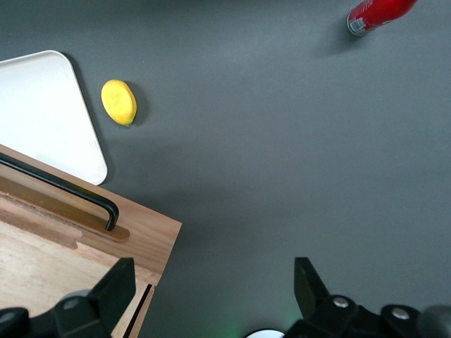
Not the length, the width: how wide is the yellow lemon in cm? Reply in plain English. For the yellow lemon, the width is 5.8 centimeters.
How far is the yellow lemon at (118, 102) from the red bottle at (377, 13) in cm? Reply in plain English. The yellow lemon and the red bottle sit about 45.6 centimeters from each other.
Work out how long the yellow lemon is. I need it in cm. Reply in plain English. The span of the yellow lemon along its longest direction is 8.5 centimeters.
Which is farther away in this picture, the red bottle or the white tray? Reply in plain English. Of the red bottle and the white tray, the more distant from the viewpoint is the white tray.
